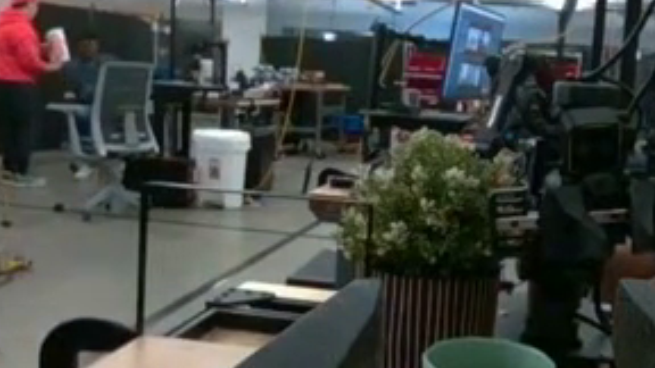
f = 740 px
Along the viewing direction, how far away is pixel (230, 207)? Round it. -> The camera is 17 feet from pixel (230, 207).
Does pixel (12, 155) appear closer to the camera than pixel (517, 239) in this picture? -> No.
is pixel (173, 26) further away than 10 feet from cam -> Yes.
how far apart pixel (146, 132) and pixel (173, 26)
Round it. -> 3 feet
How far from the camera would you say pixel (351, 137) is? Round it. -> It's 17 feet away.
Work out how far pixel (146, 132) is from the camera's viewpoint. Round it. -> It's about 17 feet away.
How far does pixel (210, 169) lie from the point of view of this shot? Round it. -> Approximately 17 feet.
